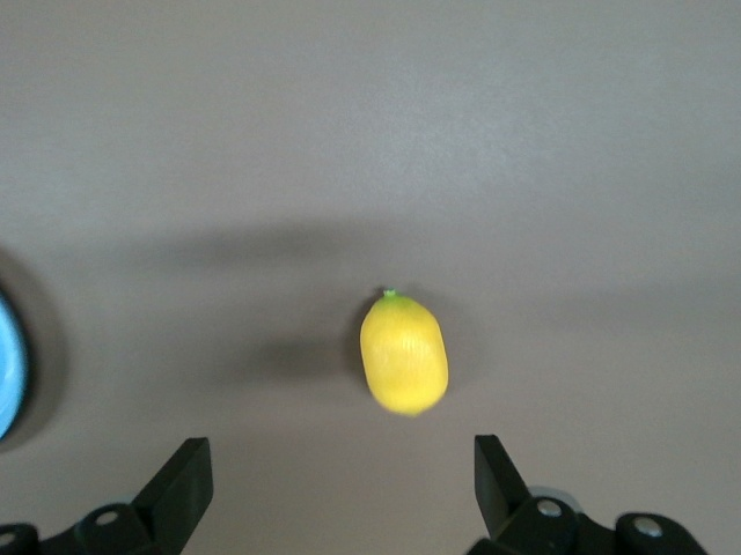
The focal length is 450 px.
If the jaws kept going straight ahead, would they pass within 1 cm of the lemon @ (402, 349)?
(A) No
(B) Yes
(A) No
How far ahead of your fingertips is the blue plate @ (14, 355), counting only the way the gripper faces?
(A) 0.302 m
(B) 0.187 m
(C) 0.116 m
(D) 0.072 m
(B) 0.187 m
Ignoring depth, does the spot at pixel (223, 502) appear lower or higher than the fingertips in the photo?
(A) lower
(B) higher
(A) lower
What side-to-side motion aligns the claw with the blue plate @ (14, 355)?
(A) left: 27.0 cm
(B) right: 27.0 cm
(A) left: 27.0 cm
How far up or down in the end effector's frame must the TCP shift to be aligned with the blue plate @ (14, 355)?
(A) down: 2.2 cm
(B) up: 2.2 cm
(A) down: 2.2 cm
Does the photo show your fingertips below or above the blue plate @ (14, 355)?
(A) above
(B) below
(B) below
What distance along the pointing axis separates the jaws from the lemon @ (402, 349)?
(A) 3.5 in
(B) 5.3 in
(B) 5.3 in
